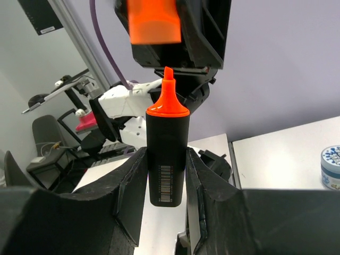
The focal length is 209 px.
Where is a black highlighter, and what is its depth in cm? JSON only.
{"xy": [167, 154], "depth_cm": 13.3}
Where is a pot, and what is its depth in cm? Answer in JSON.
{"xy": [330, 167], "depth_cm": 40.0}
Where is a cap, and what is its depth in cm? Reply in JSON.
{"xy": [154, 24], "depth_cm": 10.1}
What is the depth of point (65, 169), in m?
2.546
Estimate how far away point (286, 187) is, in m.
0.470
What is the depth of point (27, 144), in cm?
233.7
